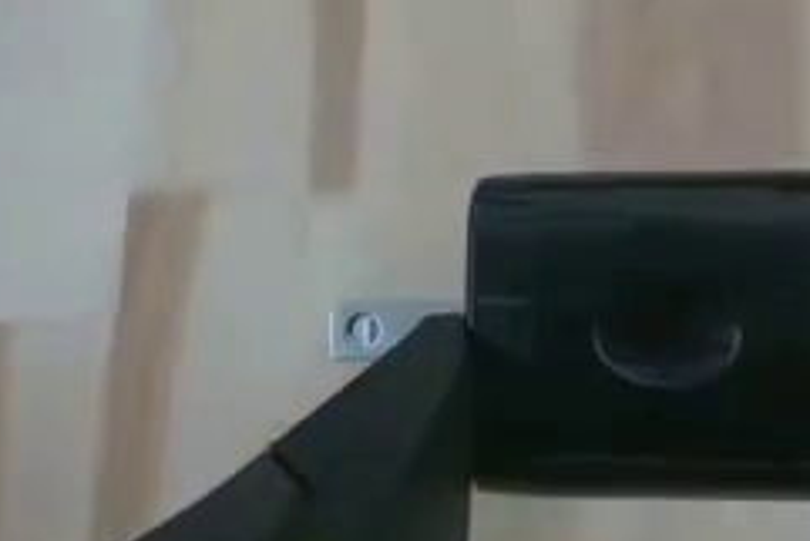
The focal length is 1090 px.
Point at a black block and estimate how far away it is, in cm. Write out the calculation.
Position in the image: (663, 277)
Edges: (667, 173), (667, 495)
Apparent span = 495 - 173 = 322 px
Real span ≈ 3.0 cm
Distance from the camera = focal length · real span / apparent span = 1090 · 3.0 / 322 = 10.2 cm
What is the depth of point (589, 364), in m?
0.102
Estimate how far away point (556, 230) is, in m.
0.104
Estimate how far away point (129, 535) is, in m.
0.193
